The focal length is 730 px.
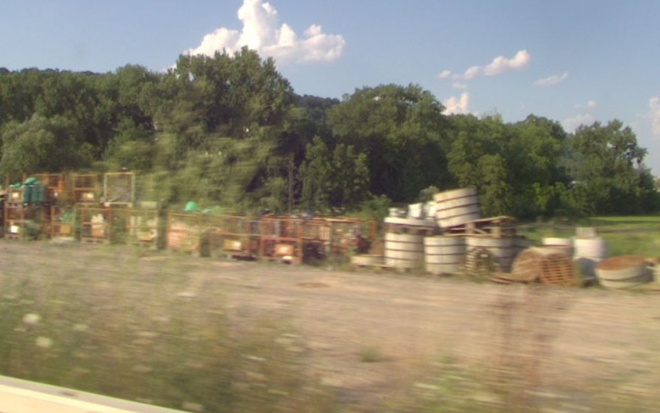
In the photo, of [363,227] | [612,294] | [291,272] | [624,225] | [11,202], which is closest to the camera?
[612,294]

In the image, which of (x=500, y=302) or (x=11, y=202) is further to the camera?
(x=11, y=202)

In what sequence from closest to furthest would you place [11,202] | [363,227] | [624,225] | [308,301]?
[308,301] → [624,225] → [363,227] → [11,202]

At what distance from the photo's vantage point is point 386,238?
1624 cm

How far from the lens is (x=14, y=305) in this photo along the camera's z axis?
9336 mm

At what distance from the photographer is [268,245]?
16.1m

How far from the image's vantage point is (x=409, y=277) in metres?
13.7

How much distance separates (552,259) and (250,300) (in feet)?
18.9

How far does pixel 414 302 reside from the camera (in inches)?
409

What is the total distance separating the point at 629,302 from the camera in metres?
10.9

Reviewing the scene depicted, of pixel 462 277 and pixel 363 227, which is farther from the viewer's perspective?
pixel 363 227

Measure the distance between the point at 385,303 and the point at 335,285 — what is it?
1959 millimetres

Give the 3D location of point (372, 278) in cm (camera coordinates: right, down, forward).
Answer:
(72, 121, 1315)

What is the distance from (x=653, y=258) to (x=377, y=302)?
7180mm

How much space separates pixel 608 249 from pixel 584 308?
415cm

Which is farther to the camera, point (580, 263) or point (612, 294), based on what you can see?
point (580, 263)

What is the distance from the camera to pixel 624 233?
15.8 meters

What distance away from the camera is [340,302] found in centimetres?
1028

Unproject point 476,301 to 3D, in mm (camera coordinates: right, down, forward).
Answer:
(2037, 1279, 10761)

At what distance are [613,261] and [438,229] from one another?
3.32m

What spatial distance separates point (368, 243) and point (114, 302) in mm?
8510

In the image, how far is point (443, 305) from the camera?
10228 millimetres

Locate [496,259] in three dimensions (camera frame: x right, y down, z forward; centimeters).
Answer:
(293, 89, 1354)
